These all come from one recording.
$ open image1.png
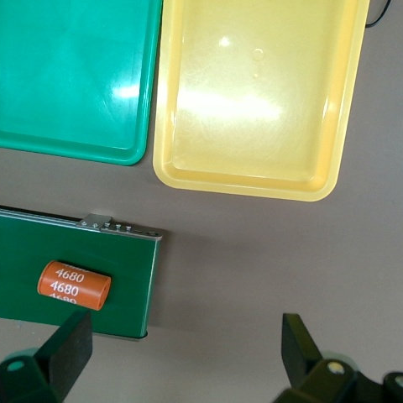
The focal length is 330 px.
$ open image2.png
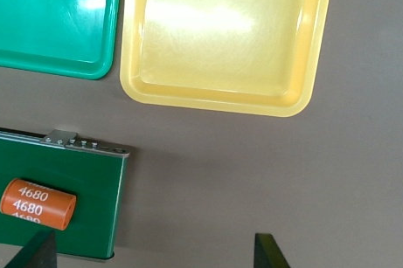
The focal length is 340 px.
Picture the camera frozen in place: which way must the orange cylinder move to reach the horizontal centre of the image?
right

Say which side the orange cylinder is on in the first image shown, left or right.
left

